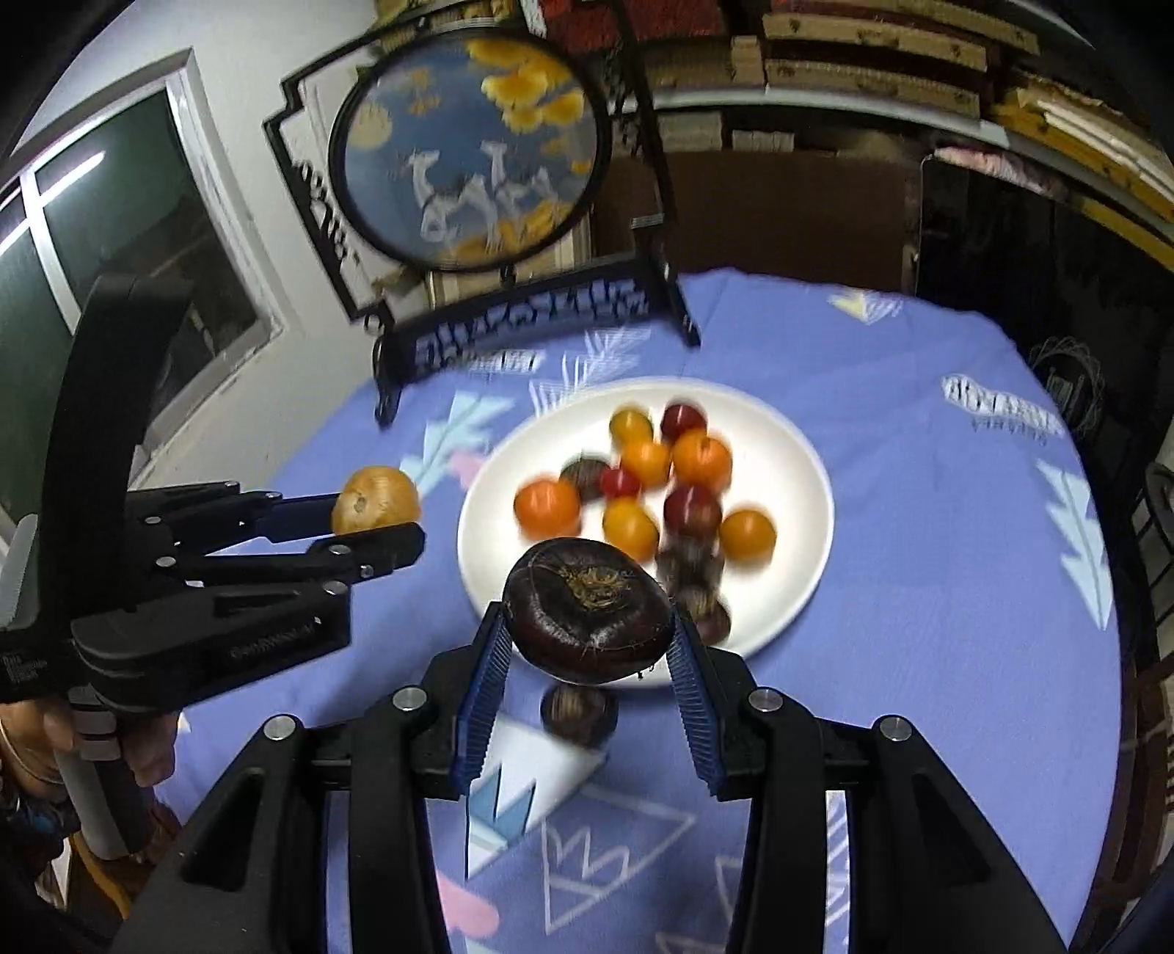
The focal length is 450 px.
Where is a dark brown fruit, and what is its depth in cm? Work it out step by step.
Location: (588, 617)
Edge pixels: (517, 562), (652, 665)
Span in the image = sqrt((652 - 517)^2 + (665 - 562)^2) = 170 px
True span ≈ 4.2 cm
Distance = focal length * true span / span in the image = 450 * 4.2 / 170 = 11.1 cm
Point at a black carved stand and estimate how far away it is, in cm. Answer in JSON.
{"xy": [621, 289], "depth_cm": 49.4}
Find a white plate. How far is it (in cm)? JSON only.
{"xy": [780, 475], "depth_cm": 30.6}
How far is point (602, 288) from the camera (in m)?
0.489
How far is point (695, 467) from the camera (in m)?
0.303
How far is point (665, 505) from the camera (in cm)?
28.4
